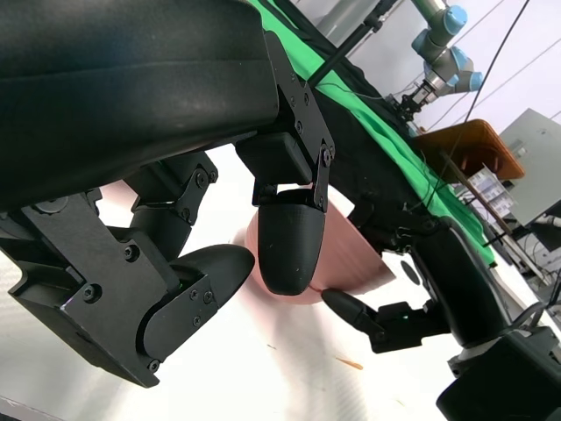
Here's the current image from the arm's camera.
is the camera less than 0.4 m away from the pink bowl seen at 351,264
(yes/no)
Yes.

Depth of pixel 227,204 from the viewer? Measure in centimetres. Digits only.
38.6

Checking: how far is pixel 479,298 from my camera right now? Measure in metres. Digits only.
0.211

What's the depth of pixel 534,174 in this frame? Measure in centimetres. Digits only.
137.7

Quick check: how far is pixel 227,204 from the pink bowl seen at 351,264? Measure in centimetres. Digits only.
16.9

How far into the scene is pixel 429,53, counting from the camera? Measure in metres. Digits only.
1.333

